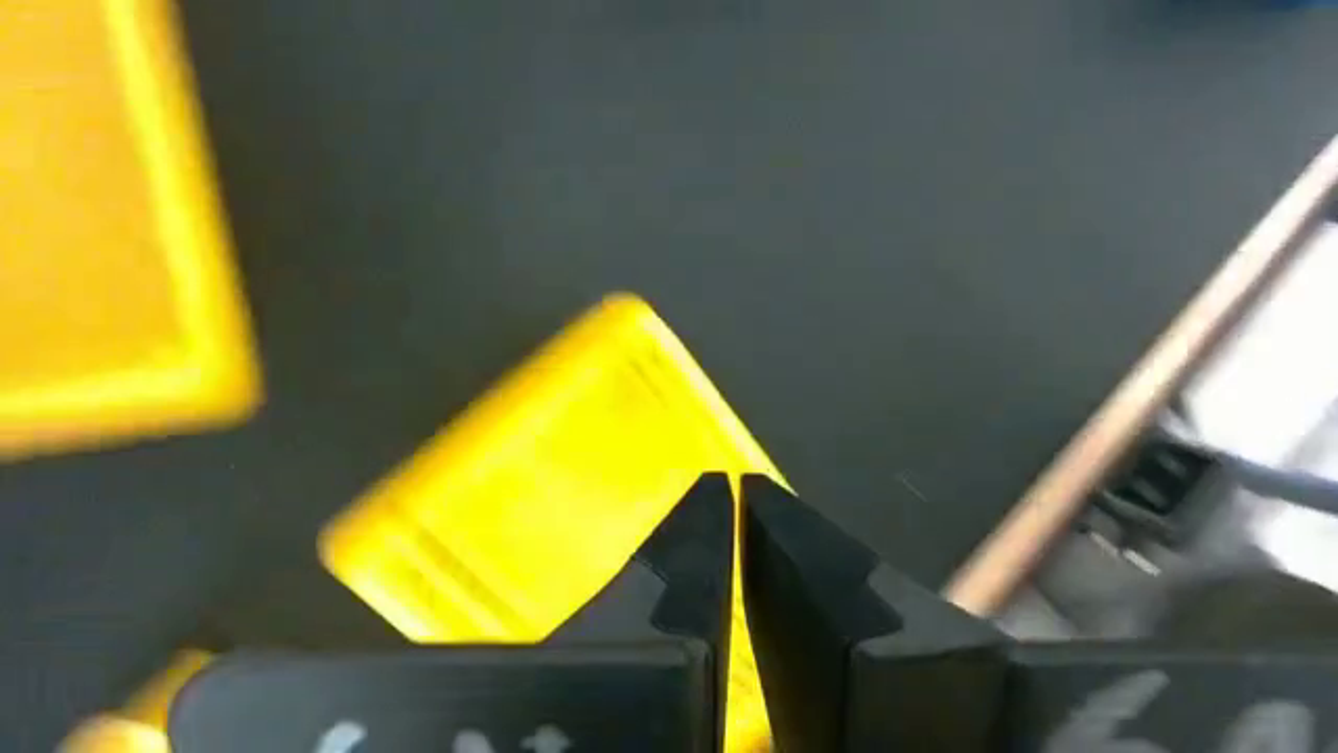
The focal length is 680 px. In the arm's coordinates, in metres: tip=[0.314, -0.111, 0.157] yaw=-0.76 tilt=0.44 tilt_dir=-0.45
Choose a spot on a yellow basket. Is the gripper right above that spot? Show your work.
Yellow basket: at (128, 364)
Going straight down, the gripper lands at: (531, 349)
Error right in the image ≈ -0.124 m
Error up in the image ≈ 0.004 m
Image right, in the arm's axes = (cos(yaw), sin(yaw)) = (cos(-0.76), sin(-0.76)) = (0.725, -0.689)
Image up, in the arm's axes = (-sin(yaw), cos(yaw)) = (0.689, 0.725)
Move = error right × image right + error up × image up = -0.124 × (0.725, -0.689) + 0.004 × (0.689, 0.725) = (-0.087, 0.088) m
Goal = tip + move = (0.314, -0.111) + (-0.087, 0.088) = (0.227, -0.023) m
Distance to move = √((-0.087)² + 0.088²) = 0.124 m
Lined up (within 0.02 m)? 0.124 ≥ 0.02, so no
